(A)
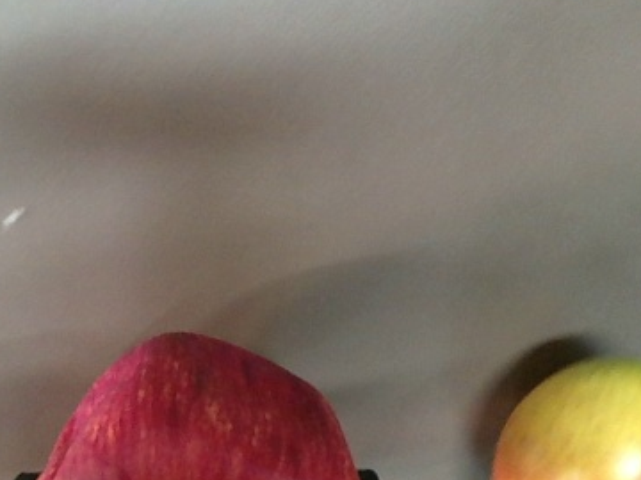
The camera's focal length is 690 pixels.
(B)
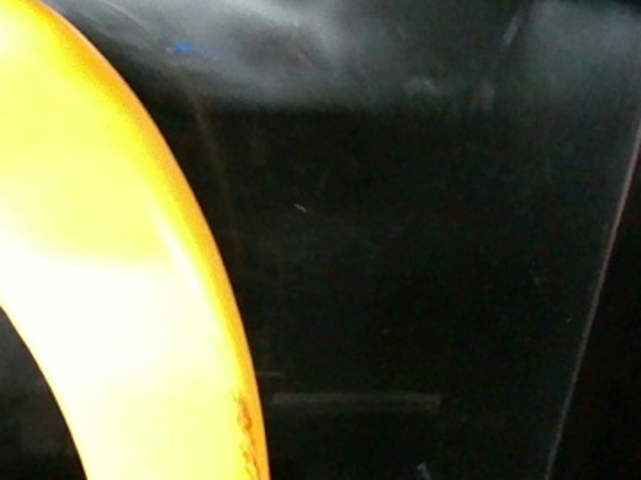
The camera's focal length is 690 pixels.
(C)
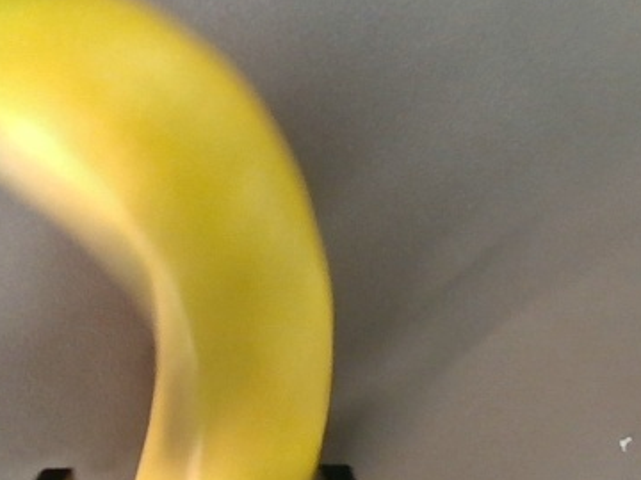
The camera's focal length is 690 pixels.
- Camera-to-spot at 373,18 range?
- 6.2 inches
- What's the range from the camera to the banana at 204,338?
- 4.8 inches
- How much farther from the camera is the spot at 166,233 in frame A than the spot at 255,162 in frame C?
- 2.0 inches
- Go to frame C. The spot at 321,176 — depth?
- 6.5 inches
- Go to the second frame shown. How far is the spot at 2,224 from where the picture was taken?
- 3.4 inches
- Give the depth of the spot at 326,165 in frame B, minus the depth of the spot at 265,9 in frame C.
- 1.4 inches
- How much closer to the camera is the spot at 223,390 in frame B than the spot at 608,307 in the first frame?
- 4.5 inches
